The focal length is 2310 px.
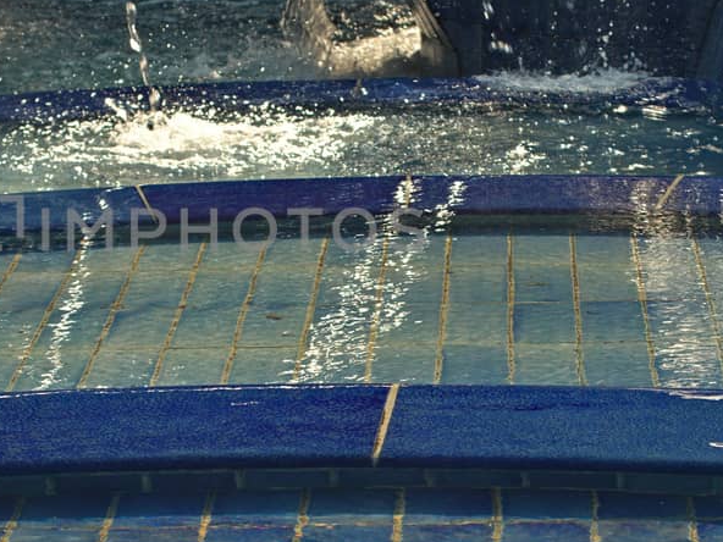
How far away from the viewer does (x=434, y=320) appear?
518 cm

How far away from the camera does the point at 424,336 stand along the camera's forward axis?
5.05m

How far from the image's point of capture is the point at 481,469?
381 cm

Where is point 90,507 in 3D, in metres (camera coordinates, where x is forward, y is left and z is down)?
(3.77, 0.44, 0.39)

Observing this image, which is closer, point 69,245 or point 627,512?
point 627,512

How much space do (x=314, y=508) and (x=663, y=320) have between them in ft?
5.47

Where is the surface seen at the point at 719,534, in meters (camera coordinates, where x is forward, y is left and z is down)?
(3.61, -0.55, 0.40)

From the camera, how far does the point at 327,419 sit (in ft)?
13.0

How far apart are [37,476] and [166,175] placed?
3676 millimetres

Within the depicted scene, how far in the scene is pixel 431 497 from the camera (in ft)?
12.4

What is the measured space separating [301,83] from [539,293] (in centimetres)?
333

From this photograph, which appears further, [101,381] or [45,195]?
[45,195]

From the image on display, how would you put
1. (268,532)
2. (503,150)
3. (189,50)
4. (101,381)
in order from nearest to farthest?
(268,532) < (101,381) < (503,150) < (189,50)

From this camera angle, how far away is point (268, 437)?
3888 mm

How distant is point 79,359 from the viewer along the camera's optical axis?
494 centimetres

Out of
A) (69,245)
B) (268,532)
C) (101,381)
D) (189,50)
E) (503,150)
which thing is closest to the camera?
(268,532)

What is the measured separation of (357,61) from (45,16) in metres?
2.13

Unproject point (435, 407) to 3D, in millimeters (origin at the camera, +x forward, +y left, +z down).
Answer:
(4011, -126, 234)

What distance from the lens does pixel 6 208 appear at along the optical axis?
20.2ft

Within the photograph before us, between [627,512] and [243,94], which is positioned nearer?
[627,512]

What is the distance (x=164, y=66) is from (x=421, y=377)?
6511 millimetres

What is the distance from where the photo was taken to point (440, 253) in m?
5.79

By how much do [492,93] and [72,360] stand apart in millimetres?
3779
